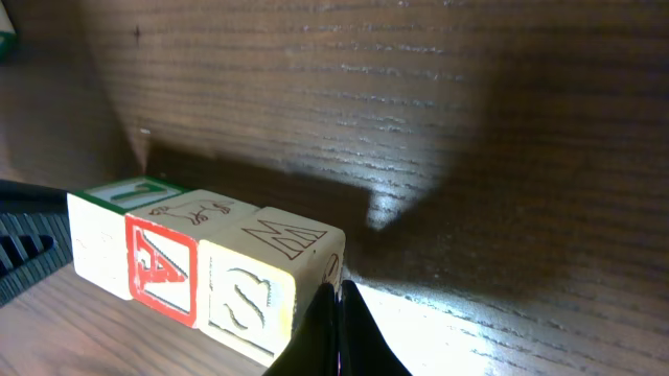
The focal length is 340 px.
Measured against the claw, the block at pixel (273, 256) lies left.
